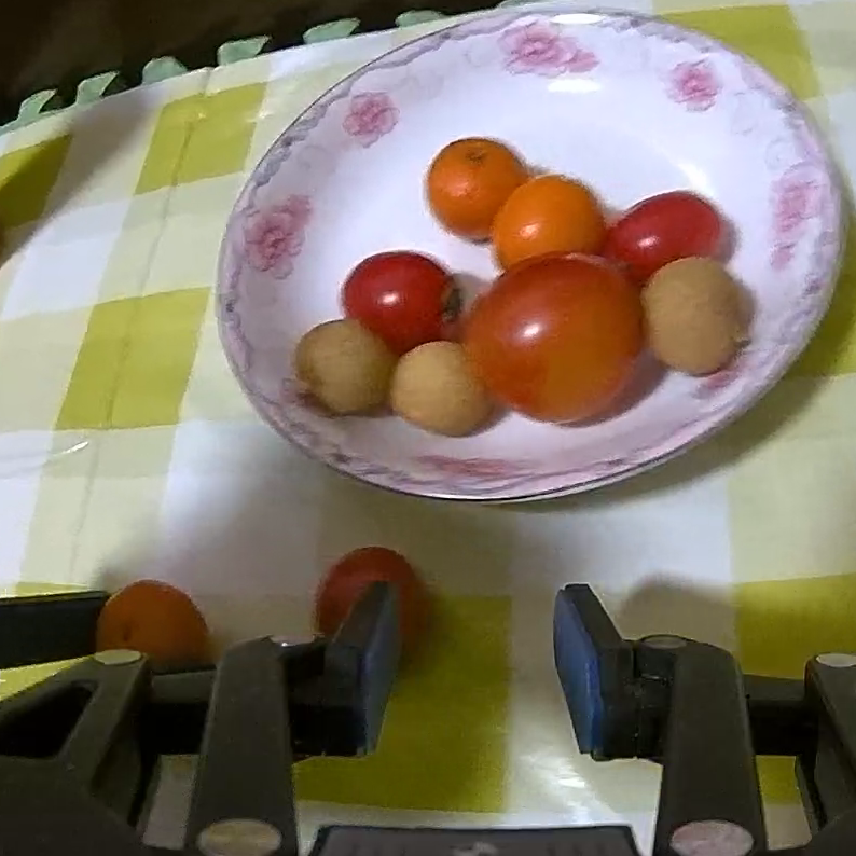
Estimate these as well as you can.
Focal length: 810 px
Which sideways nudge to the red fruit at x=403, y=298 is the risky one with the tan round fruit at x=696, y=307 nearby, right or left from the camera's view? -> right
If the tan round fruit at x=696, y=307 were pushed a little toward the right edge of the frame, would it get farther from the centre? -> yes
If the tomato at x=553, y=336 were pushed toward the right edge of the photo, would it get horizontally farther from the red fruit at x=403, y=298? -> yes
